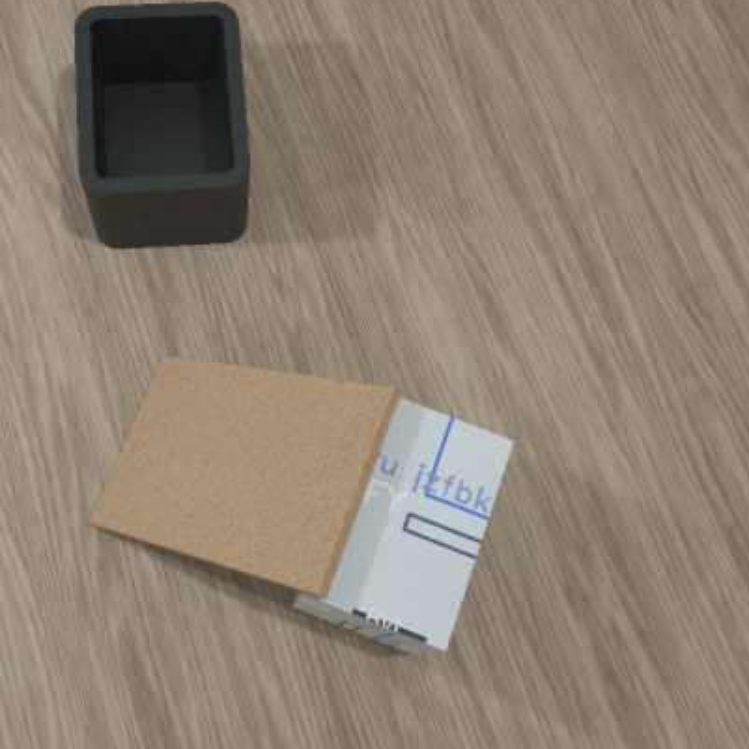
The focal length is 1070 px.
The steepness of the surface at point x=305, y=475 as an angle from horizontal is 40 deg.
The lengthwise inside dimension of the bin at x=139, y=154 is 9 cm.
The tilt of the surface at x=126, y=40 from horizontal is 90 deg.
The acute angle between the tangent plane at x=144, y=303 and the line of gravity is 90 deg.
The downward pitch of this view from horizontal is 73 deg.
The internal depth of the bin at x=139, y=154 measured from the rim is 7 cm.
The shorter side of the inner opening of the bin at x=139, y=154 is 7 cm.
